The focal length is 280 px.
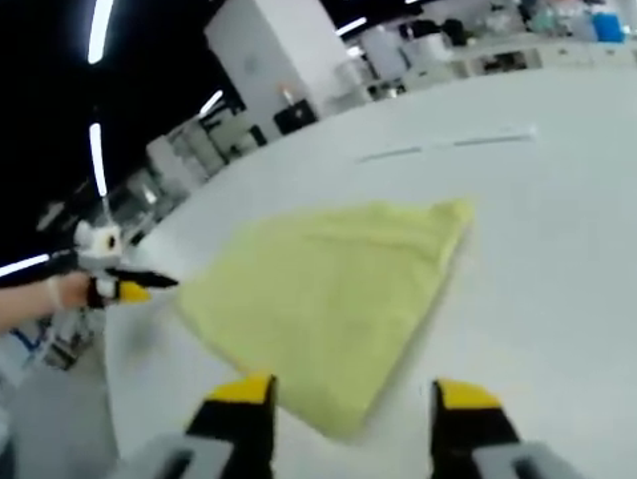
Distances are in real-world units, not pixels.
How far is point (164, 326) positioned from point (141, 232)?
5271mm

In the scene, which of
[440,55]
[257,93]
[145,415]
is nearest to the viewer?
[145,415]

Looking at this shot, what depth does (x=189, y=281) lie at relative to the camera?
0.439m

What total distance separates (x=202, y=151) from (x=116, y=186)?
7.155ft

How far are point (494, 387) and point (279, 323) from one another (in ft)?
0.573

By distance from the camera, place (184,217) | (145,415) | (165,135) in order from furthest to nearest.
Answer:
1. (165,135)
2. (184,217)
3. (145,415)

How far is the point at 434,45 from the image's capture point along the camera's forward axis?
5.715 feet

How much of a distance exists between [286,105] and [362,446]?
120.94 inches

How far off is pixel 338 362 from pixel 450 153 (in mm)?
309

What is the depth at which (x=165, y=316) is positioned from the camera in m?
0.391

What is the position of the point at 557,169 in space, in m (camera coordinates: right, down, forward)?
(0.237, -0.075, 0.197)

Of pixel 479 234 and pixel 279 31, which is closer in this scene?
pixel 479 234

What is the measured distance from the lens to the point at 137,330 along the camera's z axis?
41.6 centimetres

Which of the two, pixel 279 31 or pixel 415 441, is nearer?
pixel 415 441

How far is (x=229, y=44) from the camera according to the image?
257.4 centimetres

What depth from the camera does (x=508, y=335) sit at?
12.2 centimetres

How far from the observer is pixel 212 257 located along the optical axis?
1.546 feet

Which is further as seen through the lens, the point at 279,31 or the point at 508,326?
the point at 279,31

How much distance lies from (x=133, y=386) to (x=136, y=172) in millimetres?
6202

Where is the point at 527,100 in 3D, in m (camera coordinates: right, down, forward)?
(0.388, -0.276, 0.372)

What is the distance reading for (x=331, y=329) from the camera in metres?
0.194

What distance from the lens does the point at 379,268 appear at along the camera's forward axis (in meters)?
0.217

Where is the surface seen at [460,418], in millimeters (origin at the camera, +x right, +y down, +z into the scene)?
(44, 58, 67)
